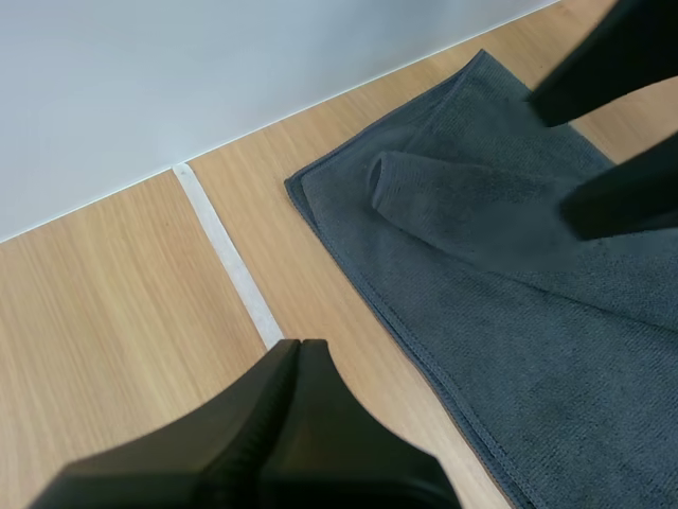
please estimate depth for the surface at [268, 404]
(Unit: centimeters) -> 8.2
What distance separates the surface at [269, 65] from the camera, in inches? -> 9.2
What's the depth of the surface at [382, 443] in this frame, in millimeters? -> 63
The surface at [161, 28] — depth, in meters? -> 0.177
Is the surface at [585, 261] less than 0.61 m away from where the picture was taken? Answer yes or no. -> yes
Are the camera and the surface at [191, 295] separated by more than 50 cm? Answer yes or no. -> no
